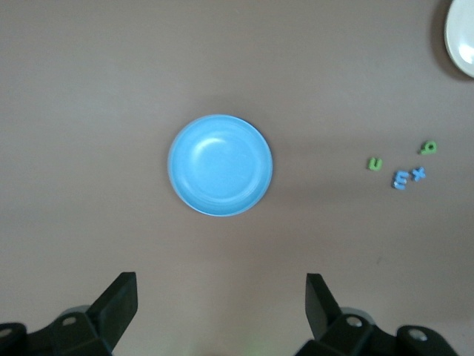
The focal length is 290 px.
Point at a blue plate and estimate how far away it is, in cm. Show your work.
Position in the image: (219, 159)
Endpoints: (168, 165), (272, 165)
Size in the image = 272 - 168 = 104 px
Real size ≈ 20.2 cm
Distance = focal length · real size / size in the image = 290 · 20.2 / 104 = 56.3 cm
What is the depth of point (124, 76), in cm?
54.4
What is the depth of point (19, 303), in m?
0.630
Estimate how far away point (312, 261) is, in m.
0.639
